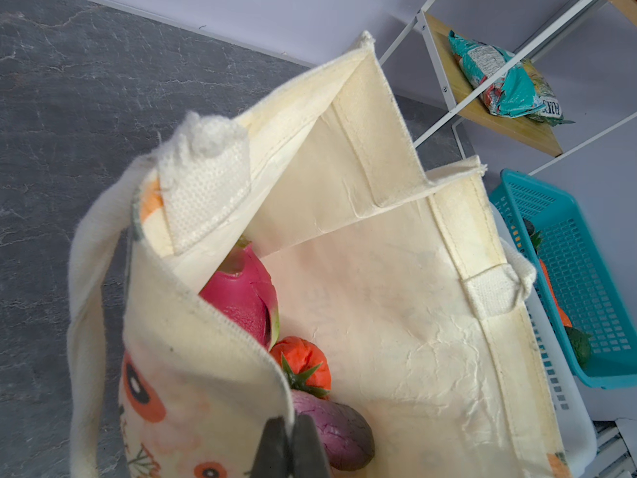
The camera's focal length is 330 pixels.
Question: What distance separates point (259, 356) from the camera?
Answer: Approximately 8.7cm

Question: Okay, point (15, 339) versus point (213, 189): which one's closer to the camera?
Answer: Point (213, 189)

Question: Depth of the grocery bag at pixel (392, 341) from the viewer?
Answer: Approximately 32.5cm

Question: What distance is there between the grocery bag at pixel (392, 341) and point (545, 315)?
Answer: Approximately 31.0cm

